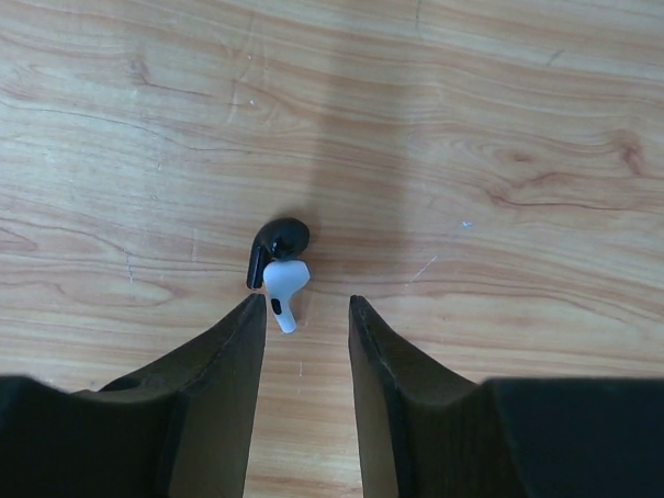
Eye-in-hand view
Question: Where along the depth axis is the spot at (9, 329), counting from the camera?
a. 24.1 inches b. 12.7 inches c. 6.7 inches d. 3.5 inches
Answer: c

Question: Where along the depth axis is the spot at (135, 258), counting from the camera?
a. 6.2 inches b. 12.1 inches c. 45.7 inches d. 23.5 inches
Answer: a

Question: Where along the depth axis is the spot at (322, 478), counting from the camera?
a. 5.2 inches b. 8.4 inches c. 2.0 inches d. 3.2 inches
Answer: b

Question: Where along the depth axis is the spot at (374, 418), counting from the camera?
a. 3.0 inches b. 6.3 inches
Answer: a

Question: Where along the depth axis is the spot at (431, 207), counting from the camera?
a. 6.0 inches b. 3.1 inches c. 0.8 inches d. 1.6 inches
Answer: a

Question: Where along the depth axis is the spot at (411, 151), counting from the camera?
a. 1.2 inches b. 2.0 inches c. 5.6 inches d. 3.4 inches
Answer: c

